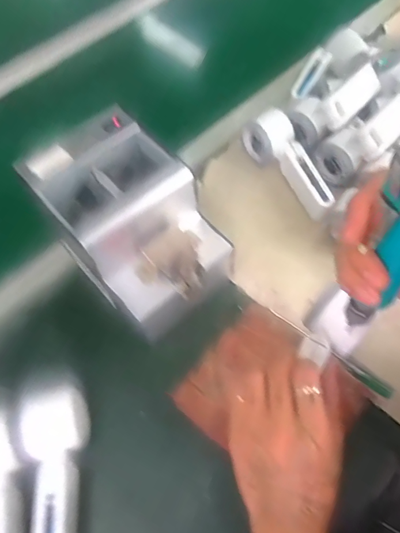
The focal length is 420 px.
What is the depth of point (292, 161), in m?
0.519
